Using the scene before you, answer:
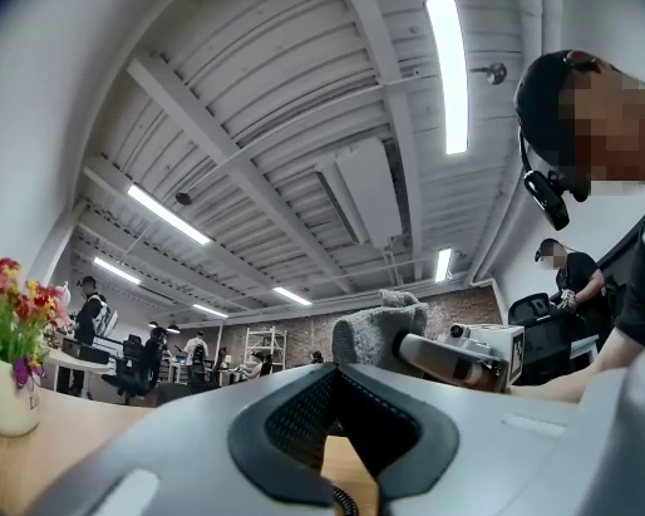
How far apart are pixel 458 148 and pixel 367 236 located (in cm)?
175.0

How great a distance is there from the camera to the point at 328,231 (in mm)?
3232

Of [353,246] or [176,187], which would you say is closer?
[176,187]

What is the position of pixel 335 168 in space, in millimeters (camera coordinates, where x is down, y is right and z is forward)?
(-958, 133, 1946)

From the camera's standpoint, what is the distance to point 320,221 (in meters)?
3.034

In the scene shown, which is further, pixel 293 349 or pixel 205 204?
pixel 293 349

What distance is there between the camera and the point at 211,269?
13.878 ft

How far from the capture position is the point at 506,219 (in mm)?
2143

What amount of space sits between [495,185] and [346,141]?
218.5cm

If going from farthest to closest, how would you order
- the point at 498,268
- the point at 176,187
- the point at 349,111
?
the point at 498,268, the point at 176,187, the point at 349,111

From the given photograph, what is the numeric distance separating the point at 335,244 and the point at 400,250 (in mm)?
1242

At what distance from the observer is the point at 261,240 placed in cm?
340.9

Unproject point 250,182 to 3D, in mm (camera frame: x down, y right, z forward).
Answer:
(-881, -839, 2092)

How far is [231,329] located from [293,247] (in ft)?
11.569

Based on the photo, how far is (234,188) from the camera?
8.167 ft

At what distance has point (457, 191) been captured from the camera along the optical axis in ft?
7.403

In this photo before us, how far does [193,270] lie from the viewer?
14.045 feet
